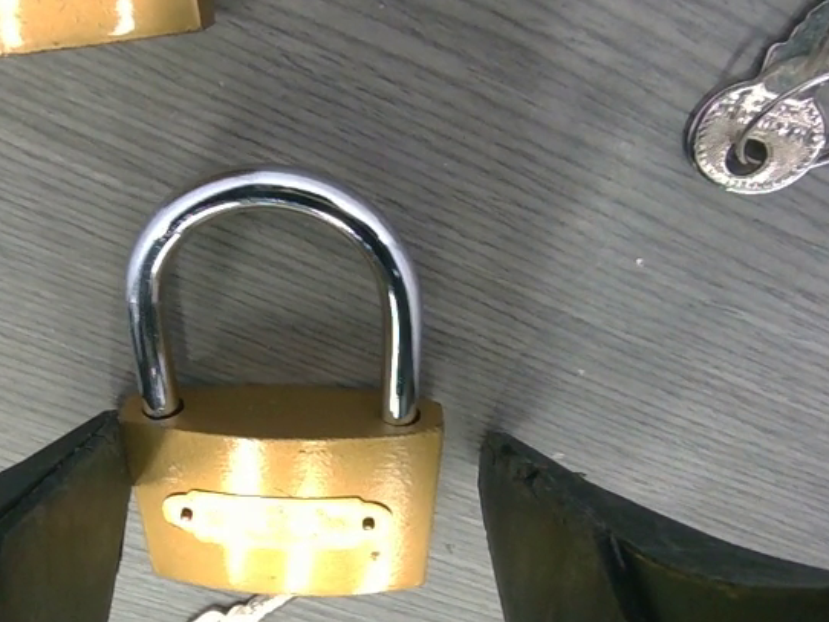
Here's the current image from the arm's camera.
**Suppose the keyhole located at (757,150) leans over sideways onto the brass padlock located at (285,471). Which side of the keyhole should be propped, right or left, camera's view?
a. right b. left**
b

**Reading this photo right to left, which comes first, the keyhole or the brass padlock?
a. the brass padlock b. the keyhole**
b

